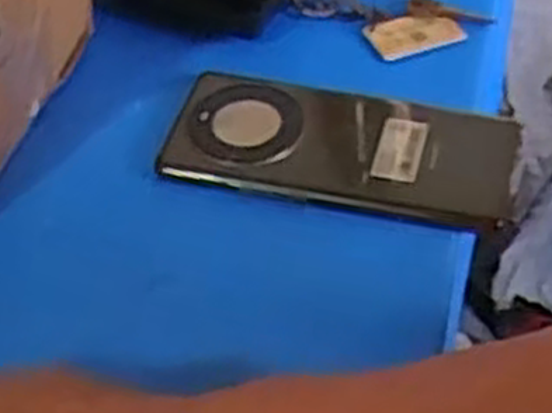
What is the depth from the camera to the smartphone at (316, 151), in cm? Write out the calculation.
Edges: (171, 124), (510, 177)
Real size across the line of sight ≈ 16.5 cm
Size in pixels = √((510 - 171)² + (177 - 124)²) = 343 px
Focal length ≈ 1120 px
Distance = focal length · real size / size in pixels = 1120 · 16.5 / 343 = 53.9 cm
